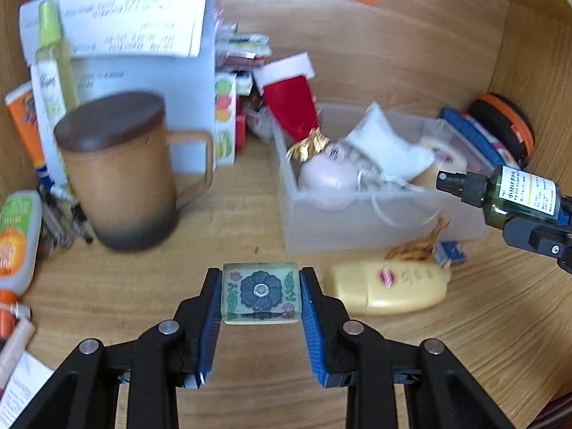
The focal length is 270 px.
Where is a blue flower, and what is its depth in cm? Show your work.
Location: (261, 289)
Edges: (240, 291), (281, 291)
Size in the image = 281 − 240 = 41 px
True size ≈ 1.7 cm
Distance from the camera = focal length × true size ÷ size in the image = 270 × 1.7 ÷ 41 = 11.2 cm
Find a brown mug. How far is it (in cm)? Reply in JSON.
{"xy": [113, 143], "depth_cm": 14.5}
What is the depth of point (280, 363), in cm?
16.1
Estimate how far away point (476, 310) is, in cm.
18.6
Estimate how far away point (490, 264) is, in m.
0.226
